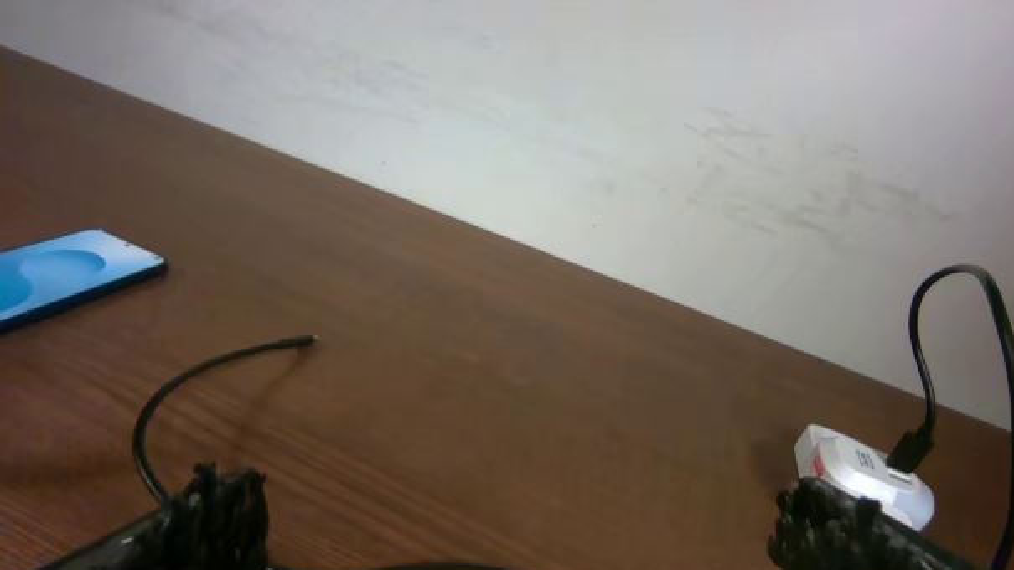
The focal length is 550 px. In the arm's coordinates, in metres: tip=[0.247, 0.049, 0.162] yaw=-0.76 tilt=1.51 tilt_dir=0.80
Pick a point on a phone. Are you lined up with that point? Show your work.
Phone: pixel (64, 270)
Spot straight below the gripper: below the image
Gap right in the image ≈ -0.290 m
Gap up in the image ≈ 0.265 m
Image right, in the arm's axes = (cos(yaw), sin(yaw)) = (cos(-0.76), sin(-0.76)) = (0.725, -0.689)
Image up, in the arm's axes = (-sin(yaw), cos(yaw)) = (0.689, 0.725)
Move = gap right * image right + gap up * image up = -0.290 * (0.725, -0.689) + 0.265 * (0.689, 0.725) = (-0.028, 0.392) m
New position = tip + move = (0.247, 0.049) + (-0.028, 0.392) = (0.219, 0.441) m
Length of the move = sqrt((-0.028)^2 + 0.392^2) = 0.393 m
Lined up (within 0.02 m)? 0.393 >= 0.02, so no
